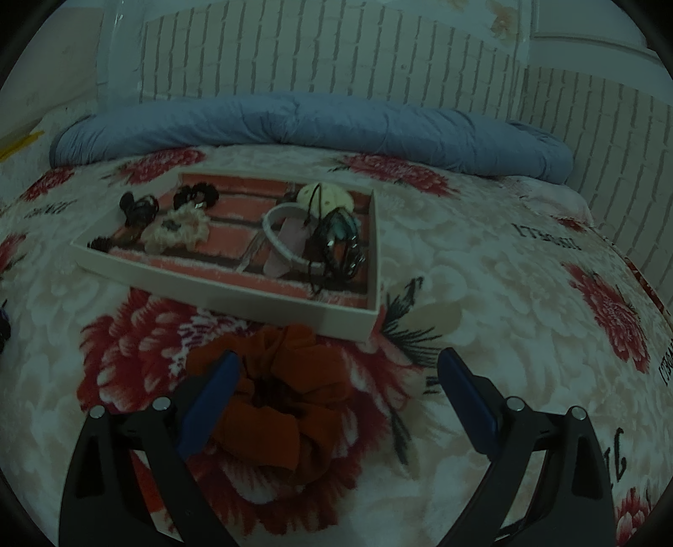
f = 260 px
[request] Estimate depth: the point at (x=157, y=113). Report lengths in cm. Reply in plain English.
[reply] The estimated depth of the point at (x=157, y=113) from the camera is 52.5 cm.
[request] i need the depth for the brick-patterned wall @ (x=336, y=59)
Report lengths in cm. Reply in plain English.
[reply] Along the camera's viewing axis, the brick-patterned wall @ (x=336, y=59) is 77.3 cm out.
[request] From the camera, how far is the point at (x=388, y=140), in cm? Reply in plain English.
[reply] The range from the camera to the point at (x=388, y=140) is 61.2 cm.
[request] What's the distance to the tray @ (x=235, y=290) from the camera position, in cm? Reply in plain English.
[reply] From the lens, the tray @ (x=235, y=290) is about 16.6 cm away.
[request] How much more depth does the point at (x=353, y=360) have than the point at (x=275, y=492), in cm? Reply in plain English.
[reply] With the point at (x=275, y=492) set to zero depth, the point at (x=353, y=360) sits at 7.7 cm.
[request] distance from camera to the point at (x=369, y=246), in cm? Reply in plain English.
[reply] The point at (x=369, y=246) sits 27.6 cm from the camera.
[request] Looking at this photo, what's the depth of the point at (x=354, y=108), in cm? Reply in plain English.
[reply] The point at (x=354, y=108) is at a depth of 62.4 cm.
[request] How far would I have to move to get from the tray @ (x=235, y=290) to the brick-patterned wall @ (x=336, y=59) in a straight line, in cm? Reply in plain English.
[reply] The straight-line distance between the tray @ (x=235, y=290) and the brick-patterned wall @ (x=336, y=59) is 107.2 cm.
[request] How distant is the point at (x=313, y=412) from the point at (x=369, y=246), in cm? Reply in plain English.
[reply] The estimated distance from the point at (x=313, y=412) to the point at (x=369, y=246) is 19.4 cm.
